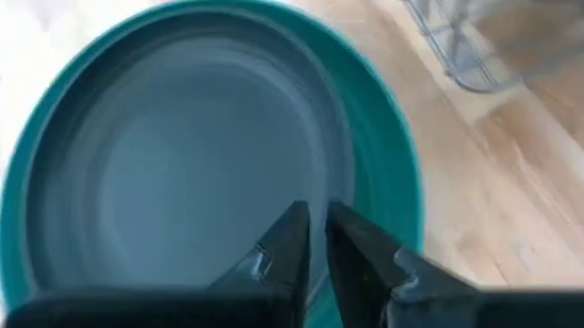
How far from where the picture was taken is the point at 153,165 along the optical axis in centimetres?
20.8

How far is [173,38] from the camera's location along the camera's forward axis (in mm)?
205

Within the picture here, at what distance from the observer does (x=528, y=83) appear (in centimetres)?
20.5

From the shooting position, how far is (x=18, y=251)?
20.2cm

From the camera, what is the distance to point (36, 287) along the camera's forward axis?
194 mm

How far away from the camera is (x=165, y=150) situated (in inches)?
8.17

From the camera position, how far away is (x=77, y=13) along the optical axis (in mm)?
286

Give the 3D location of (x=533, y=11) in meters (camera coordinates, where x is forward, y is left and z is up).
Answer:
(0.211, -0.148, 0.094)

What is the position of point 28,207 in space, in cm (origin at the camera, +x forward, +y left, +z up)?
(20.6, 16.1, -2.6)

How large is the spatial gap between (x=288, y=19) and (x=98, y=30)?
0.174 meters

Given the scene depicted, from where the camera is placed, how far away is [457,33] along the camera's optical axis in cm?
21.8

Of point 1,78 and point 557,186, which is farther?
point 1,78

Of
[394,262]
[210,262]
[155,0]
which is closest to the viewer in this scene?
[394,262]

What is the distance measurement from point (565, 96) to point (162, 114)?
23.8 centimetres

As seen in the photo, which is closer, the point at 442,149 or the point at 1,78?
the point at 442,149

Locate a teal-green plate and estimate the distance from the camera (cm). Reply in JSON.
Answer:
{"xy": [373, 96], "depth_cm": 18.9}

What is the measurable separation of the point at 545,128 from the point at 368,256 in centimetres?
18.6

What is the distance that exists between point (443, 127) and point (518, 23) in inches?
3.12
